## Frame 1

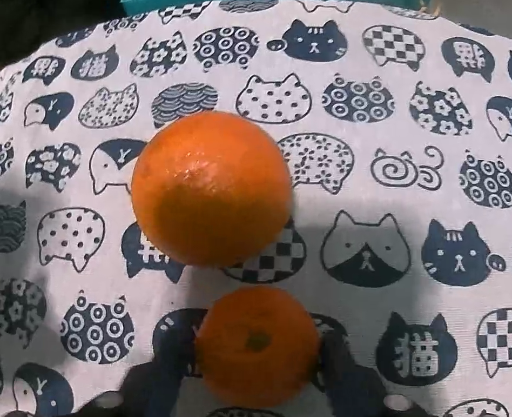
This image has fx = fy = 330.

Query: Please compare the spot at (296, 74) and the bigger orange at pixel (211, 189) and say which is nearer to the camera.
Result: the bigger orange at pixel (211, 189)
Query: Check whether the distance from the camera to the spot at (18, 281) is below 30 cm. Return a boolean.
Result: true
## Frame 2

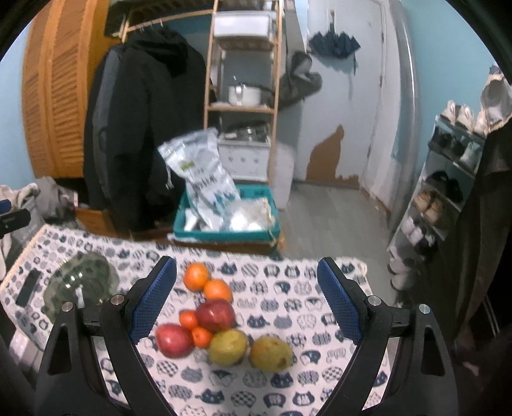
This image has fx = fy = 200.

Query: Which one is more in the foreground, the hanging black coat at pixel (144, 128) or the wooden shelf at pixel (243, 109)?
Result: the hanging black coat
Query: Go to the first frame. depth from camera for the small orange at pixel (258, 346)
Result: 9.5 cm
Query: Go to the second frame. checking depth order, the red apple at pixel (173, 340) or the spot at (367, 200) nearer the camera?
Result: the red apple at pixel (173, 340)
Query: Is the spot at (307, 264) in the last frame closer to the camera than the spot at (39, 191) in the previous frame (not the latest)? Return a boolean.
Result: false
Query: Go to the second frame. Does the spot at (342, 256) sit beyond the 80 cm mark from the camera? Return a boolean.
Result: true
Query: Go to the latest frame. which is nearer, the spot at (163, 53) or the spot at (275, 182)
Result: the spot at (163, 53)
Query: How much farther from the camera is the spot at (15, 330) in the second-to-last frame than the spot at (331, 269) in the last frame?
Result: 3.8 cm
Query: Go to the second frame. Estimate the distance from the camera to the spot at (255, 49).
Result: 76.5 cm
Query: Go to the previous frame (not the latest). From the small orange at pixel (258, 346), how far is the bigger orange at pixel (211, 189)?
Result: 5.2 cm
